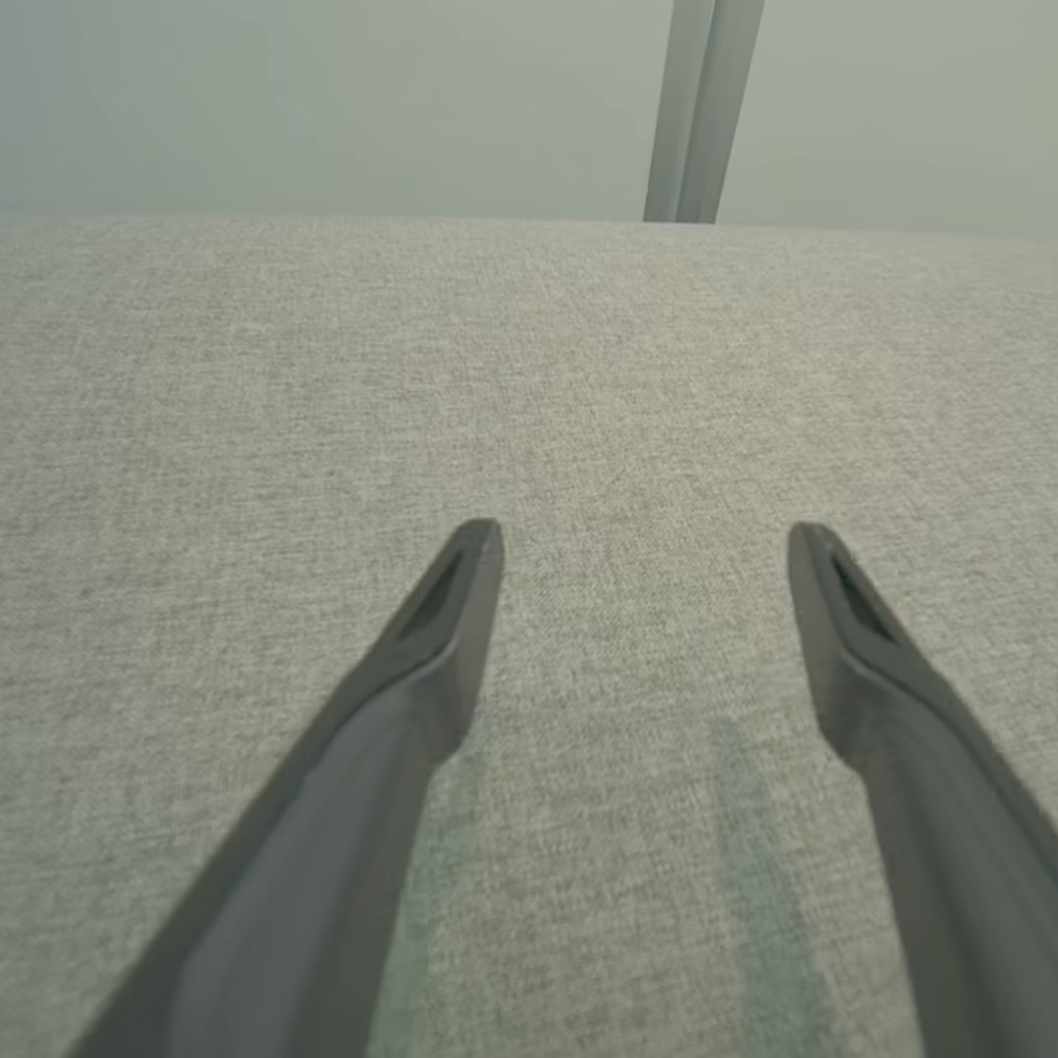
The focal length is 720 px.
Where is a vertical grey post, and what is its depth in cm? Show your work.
Position in the image: (703, 103)
Opposite edges: (660, 102), (738, 117)
Span in the image = √((738 − 660)² + (117 − 102)²) = 79 px
Actual span ≈ 6.9 cm
Distance = focal length × actual span ÷ span in the image = 720 × 6.9 ÷ 79 = 62.9 cm
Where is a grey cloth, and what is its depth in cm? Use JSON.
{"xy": [116, 441], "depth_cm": 16.3}
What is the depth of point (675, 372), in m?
0.215
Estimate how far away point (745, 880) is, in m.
0.111
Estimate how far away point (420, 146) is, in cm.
54.7
